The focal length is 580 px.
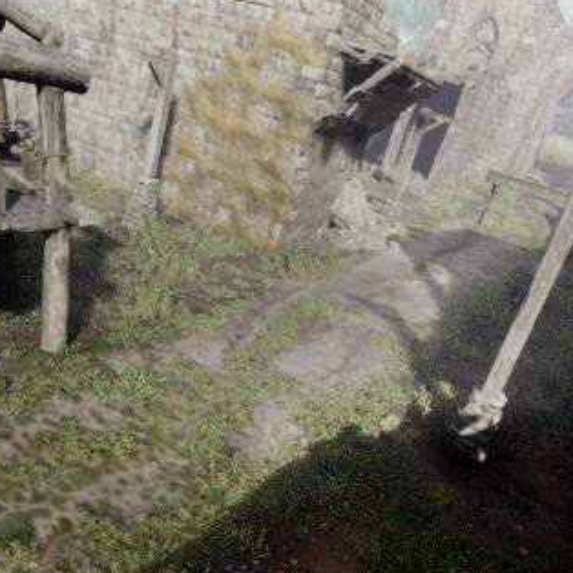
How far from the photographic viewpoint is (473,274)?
21.0 metres

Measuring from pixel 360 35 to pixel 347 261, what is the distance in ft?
22.5

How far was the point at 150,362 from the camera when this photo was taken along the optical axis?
10.5 meters

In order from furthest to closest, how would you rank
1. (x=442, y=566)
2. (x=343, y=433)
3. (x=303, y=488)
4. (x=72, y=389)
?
(x=343, y=433) > (x=72, y=389) > (x=303, y=488) > (x=442, y=566)

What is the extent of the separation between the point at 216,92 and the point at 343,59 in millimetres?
3994

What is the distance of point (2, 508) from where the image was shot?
21.1 feet

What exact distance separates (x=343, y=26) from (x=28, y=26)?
1065 centimetres

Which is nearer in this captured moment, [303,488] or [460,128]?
[303,488]

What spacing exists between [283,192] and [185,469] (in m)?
11.7

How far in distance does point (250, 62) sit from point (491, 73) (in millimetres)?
22737

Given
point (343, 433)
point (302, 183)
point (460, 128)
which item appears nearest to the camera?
point (343, 433)

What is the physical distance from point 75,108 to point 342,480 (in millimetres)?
19466

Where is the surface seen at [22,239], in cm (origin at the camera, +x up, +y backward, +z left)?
(125, -1551, 724)

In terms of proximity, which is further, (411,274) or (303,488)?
(411,274)

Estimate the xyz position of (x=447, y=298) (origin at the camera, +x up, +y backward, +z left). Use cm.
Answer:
(-42, -1818, -480)

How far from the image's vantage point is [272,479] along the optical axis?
841cm

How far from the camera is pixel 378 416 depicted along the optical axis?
10889mm

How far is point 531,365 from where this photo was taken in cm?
1530

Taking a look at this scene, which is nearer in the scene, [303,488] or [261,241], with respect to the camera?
[303,488]

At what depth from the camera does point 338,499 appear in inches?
334

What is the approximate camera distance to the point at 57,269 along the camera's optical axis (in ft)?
32.0

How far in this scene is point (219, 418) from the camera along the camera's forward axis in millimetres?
9243

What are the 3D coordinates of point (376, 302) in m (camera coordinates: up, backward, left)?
(-0.48, -16.59, -2.45)
